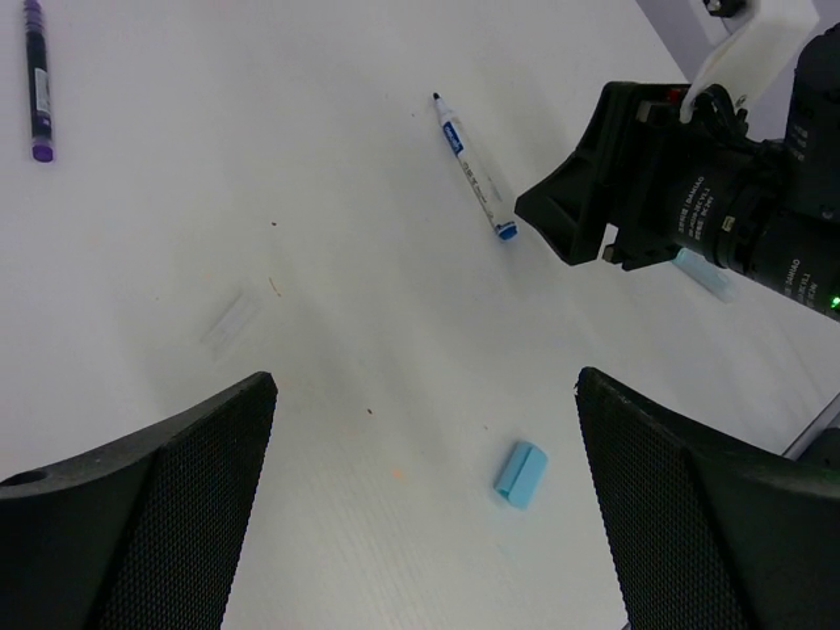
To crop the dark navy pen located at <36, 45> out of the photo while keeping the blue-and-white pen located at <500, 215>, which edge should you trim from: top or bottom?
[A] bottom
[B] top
[B] top
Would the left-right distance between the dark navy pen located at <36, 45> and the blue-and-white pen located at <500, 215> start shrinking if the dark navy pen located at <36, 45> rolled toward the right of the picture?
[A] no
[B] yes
[B] yes
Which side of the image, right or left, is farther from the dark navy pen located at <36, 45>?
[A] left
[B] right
[B] right
